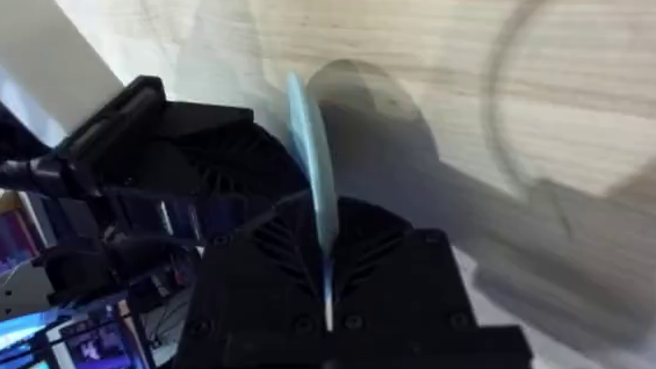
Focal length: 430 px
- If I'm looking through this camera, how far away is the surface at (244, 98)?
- approximately 294 mm
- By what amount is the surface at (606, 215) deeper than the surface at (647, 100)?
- approximately 20 mm
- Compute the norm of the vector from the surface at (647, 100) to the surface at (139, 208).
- approximately 211 mm
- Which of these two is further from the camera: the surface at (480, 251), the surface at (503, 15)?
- the surface at (480, 251)
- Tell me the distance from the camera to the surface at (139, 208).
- approximately 214 mm
